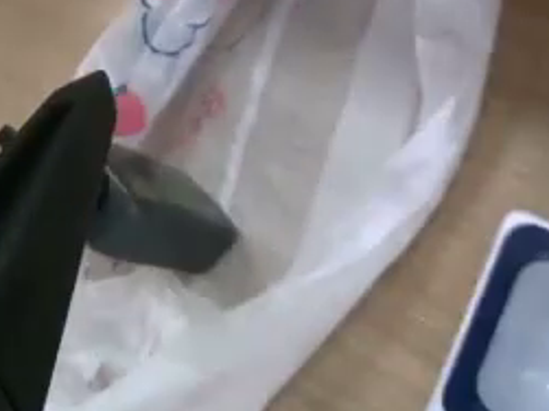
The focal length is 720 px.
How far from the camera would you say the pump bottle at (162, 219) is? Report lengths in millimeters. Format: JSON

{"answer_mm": 355}

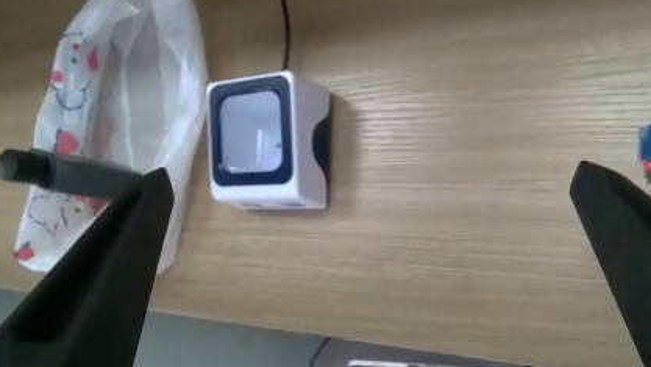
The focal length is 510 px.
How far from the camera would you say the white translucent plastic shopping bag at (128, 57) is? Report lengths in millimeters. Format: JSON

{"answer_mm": 609}

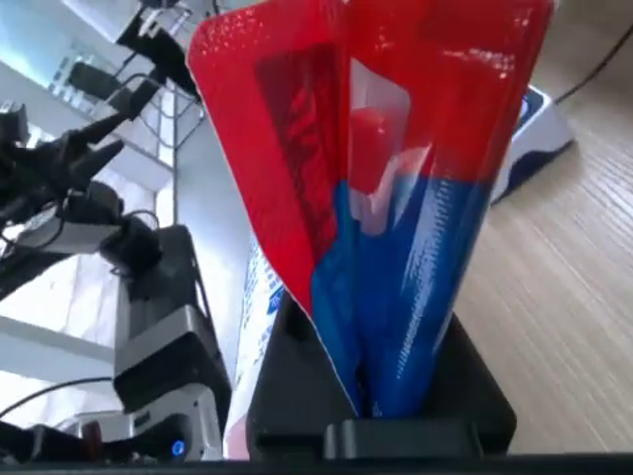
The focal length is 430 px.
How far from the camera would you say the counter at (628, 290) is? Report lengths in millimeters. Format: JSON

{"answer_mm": 351}

